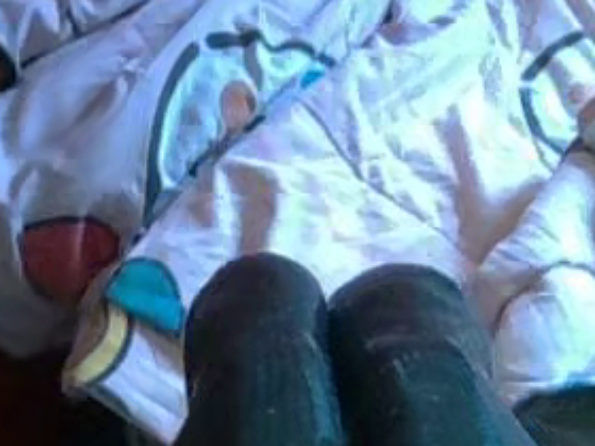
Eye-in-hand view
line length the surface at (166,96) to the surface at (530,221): 0.22 metres.
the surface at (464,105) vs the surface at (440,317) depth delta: 0.52 metres.
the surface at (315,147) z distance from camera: 0.53 metres.
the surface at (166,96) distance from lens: 0.51 metres.
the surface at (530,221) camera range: 0.44 metres.
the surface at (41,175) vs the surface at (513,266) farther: The surface at (41,175).
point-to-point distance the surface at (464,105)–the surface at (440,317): 0.54 metres.
